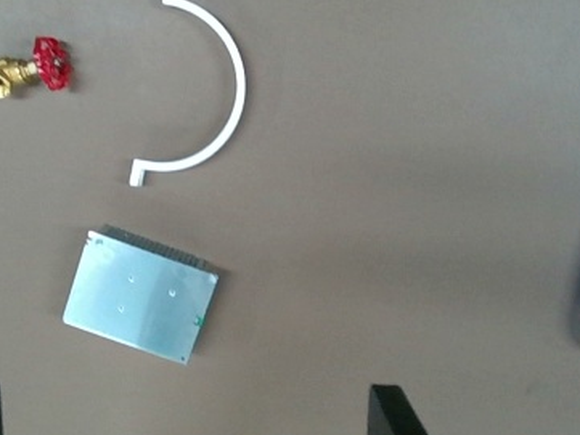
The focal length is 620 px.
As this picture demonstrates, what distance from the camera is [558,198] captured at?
631mm

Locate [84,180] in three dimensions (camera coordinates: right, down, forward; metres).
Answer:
(-0.205, -0.037, 0.601)

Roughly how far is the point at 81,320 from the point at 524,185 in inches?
17.71

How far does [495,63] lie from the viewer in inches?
23.51

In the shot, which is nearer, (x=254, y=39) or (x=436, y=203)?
(x=254, y=39)

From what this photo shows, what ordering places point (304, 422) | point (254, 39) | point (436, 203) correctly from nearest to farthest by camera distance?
point (254, 39), point (436, 203), point (304, 422)

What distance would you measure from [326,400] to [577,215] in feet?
1.019

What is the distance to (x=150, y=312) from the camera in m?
0.597

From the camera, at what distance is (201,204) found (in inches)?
24.14

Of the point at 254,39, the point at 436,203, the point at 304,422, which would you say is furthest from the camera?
the point at 304,422

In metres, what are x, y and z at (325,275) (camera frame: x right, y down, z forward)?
(0.034, 0.057, 0.637)

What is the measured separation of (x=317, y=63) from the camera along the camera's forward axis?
587 mm

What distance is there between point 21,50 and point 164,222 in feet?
0.712

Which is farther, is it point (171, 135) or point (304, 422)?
point (304, 422)

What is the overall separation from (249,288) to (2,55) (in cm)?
33.5

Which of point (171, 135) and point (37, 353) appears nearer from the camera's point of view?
point (171, 135)

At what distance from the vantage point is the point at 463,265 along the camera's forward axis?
64.2 centimetres

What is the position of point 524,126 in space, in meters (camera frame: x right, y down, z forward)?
(0.221, -0.088, 0.613)

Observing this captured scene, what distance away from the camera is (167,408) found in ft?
2.172

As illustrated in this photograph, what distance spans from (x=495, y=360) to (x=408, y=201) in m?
0.192

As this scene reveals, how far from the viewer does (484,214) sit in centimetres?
63.1

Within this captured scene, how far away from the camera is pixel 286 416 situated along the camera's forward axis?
0.671m

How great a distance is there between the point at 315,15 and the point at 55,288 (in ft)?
1.235
